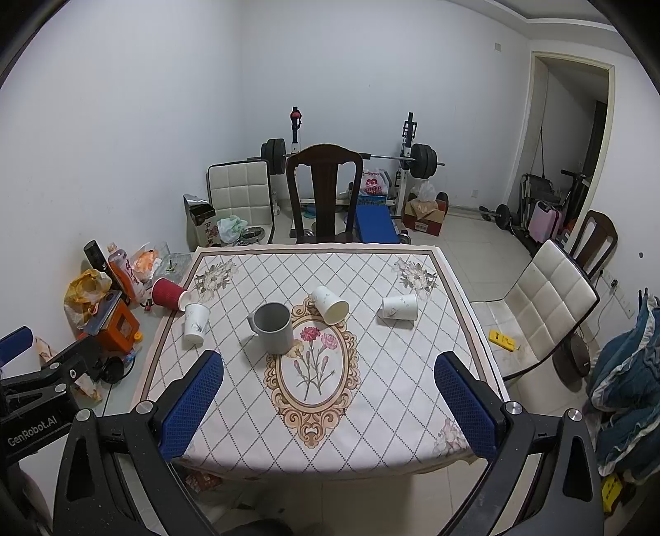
The red paper cup at x=168, y=295 should sit in the middle of the final image. Trimming is not allowed, only adding canvas: which side, right or left?
Answer:
Left
A person stands in front of the camera, facing it. Which of their hands, left or right, is nearer to the red paper cup at x=168, y=295?
Answer:
Right
